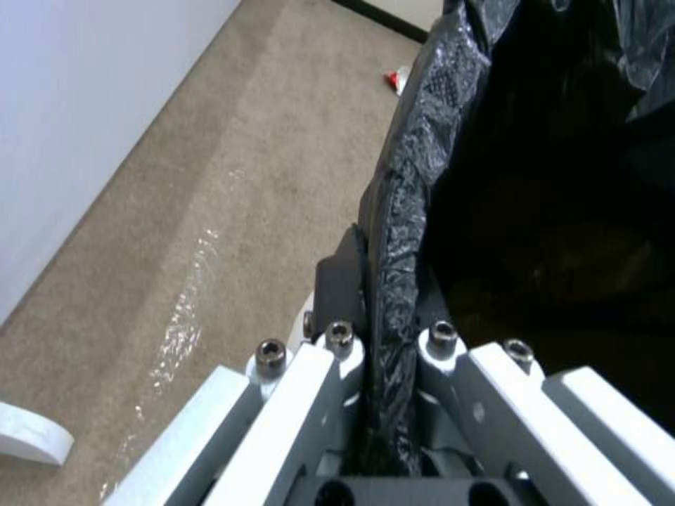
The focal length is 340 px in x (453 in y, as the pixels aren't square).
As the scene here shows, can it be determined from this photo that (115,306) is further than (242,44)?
No

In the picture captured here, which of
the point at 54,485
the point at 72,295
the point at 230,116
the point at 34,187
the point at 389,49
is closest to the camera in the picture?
the point at 54,485

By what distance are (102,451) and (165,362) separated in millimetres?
112

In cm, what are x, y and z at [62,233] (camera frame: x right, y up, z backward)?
(-42.8, 2.1, -52.9)

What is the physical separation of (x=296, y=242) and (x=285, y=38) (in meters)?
0.776

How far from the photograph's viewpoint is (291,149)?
894 millimetres

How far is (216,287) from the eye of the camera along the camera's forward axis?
1.989 ft

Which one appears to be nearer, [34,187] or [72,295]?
[34,187]

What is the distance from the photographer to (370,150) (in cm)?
101.0

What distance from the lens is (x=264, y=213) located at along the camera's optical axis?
73.9cm

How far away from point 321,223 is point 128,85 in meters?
0.424

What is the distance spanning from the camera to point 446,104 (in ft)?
0.335

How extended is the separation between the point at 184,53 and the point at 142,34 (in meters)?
0.213

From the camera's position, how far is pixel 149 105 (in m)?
0.724

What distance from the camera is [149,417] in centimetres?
46.4

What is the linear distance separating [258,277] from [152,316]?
0.182 meters

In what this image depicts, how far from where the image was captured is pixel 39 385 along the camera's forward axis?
44.4 centimetres

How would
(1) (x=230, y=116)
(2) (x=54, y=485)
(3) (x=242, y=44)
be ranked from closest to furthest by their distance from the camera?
(2) (x=54, y=485), (1) (x=230, y=116), (3) (x=242, y=44)

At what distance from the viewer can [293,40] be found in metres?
1.250

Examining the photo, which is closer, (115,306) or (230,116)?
(115,306)

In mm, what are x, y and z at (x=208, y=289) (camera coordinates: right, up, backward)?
(-224, -50, -597)

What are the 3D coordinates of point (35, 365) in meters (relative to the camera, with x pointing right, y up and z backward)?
(-0.404, -0.115, -0.454)

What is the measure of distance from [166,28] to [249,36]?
474 mm
